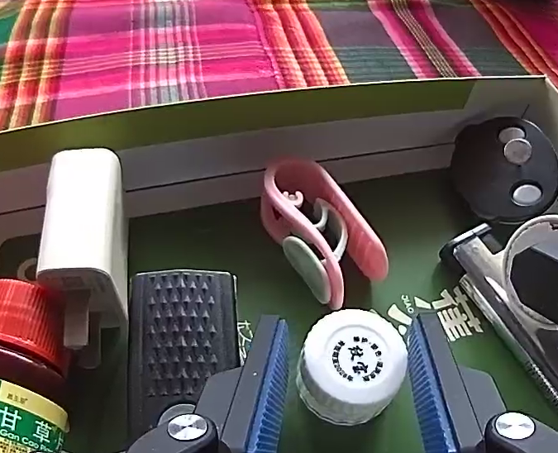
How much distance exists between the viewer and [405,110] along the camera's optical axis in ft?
0.57

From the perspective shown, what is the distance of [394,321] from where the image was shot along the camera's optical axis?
15.1cm

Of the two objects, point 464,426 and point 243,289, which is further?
point 243,289

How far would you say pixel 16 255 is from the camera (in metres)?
0.15

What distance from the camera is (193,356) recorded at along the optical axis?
11.6cm

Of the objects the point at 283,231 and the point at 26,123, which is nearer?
the point at 283,231

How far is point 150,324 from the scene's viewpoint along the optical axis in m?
0.12

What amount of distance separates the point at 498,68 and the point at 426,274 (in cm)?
15.2

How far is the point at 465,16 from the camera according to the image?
0.28 m

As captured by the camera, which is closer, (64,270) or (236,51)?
(64,270)

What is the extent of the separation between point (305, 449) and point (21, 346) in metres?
0.08

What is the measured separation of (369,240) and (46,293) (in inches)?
3.59

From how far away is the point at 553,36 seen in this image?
28.6cm

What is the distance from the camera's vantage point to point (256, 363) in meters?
0.10

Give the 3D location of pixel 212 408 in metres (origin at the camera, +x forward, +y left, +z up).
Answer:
(0.089, 0.013, -0.033)

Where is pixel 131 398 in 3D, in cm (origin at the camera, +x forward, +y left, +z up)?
(10.9, 3.5, -3.9)

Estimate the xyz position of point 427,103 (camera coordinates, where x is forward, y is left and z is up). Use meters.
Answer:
(0.175, -0.053, 0.044)

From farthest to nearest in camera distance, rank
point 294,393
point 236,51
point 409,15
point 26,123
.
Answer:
1. point 409,15
2. point 236,51
3. point 26,123
4. point 294,393

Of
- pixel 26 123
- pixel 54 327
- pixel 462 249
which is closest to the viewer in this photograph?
pixel 54 327

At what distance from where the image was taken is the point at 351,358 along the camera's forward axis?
0.12 metres

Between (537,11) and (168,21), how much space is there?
0.833ft

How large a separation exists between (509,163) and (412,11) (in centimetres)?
14.5

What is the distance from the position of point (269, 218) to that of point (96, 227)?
5.7cm
